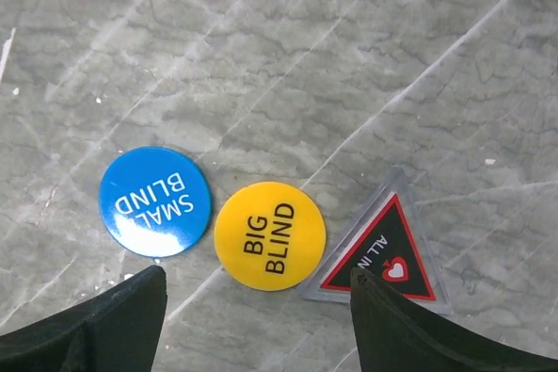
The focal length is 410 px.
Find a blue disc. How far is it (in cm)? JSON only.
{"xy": [153, 200], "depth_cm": 17.9}
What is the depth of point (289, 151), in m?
0.180
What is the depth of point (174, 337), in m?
0.200
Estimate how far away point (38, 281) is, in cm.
19.4
